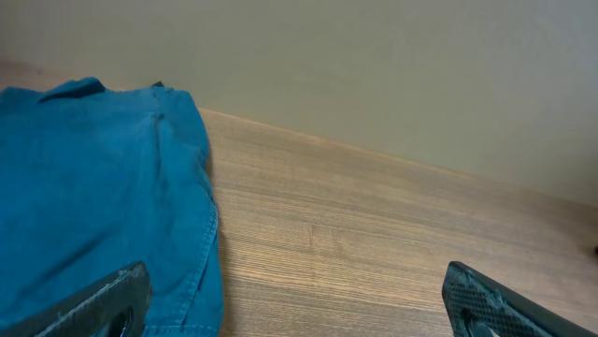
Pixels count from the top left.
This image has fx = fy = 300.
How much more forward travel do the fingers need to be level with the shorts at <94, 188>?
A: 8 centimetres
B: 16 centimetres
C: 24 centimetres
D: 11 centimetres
B
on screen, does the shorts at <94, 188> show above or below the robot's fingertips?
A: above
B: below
A
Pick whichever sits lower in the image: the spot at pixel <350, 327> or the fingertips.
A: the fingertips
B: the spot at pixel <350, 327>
B
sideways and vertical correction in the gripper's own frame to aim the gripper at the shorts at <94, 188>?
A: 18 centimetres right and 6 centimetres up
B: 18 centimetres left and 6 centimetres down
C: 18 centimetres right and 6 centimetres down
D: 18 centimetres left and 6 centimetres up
B
